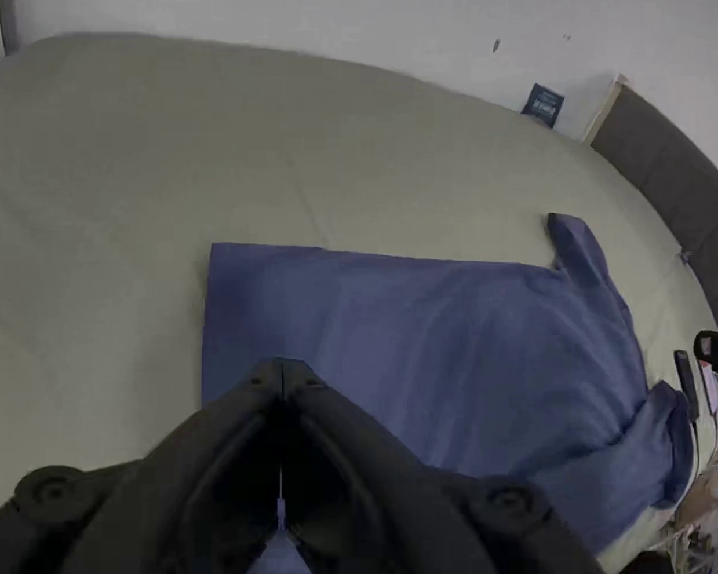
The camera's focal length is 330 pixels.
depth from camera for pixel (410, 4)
68.3 cm

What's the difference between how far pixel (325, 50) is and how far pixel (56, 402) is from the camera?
61.0 cm

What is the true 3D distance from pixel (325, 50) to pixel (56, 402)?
98.7 cm

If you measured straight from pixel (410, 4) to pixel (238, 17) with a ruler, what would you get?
49.3 cm

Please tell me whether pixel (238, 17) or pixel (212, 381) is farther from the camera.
pixel (238, 17)

